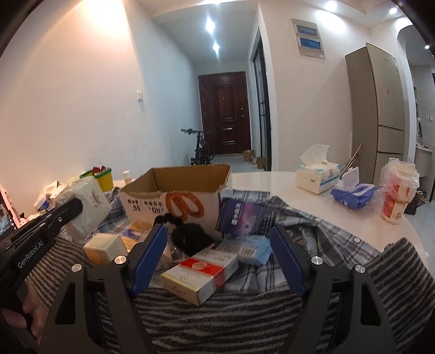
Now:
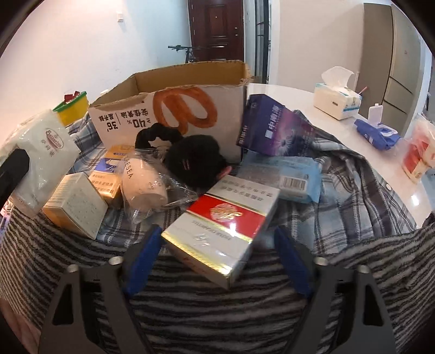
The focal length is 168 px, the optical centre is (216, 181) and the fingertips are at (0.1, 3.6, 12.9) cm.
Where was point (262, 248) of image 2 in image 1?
[226, 289]
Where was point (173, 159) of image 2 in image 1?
[176, 236]
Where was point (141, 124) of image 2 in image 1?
[157, 211]
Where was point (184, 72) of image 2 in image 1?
[186, 175]
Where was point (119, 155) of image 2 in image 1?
[141, 229]
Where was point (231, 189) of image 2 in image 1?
[206, 255]
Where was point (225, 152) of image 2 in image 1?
[211, 234]
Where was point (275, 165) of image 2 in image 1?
[239, 240]
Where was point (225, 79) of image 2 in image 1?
[211, 184]
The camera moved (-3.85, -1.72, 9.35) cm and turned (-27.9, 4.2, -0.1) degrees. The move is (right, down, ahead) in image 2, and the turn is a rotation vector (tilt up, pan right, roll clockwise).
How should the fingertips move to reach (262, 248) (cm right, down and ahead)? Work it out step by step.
Match in image 1: (226, 289)
Lens distortion: too large to triangulate
Depth by eye ≈ 12.1 cm
Right of the camera ≈ 3.6 cm
Down from the camera ≈ 5.3 cm
Offset = (right, down, depth) - fingertips = (3.6, 5.3, 12.1) - (0.1, 3.6, 12.9) = (3.5, 1.7, -0.8) cm
If I closed now, would that point be between the fingertips? maybe
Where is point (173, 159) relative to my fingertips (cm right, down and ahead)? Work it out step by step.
Match in image 1: (176, 236)
Lens distortion: small
Without the rotation = (176, 236) rotated by (27.9, -4.2, 0.1) degrees = (164, 152)
Parallax in x = 164 - 173 = -9 px, too small to triangulate
Depth by eye ≈ 13.8 cm
Right of the camera = (x - centre x) × depth / focal length = (173 - 216) × 13.8 / 168 = -3.5 cm
Down from the camera = (y - centre y) × depth / focal length = (159 - 181) × 13.8 / 168 = -1.8 cm
Offset = (right, down, depth) - fingertips = (-3.5, -1.8, 13.8) - (0.1, 3.6, 12.9) = (-3.6, -5.4, 0.9) cm
If I closed now, would that point be between the fingertips? no
